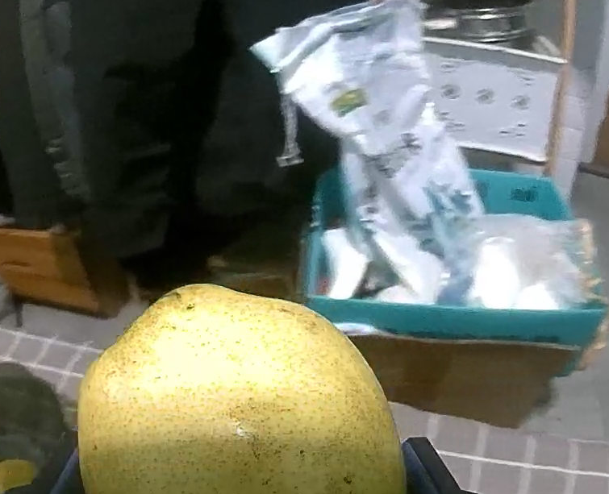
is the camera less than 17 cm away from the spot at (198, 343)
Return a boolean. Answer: true
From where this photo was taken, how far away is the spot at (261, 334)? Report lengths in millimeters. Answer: 90 mm or so.
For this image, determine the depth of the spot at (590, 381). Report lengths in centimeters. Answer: The depth is 84.2 cm.
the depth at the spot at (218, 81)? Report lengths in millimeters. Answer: That's 631 mm.
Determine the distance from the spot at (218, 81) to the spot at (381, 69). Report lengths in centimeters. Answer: 21.4 cm or so.
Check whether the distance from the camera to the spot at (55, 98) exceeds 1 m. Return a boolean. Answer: false
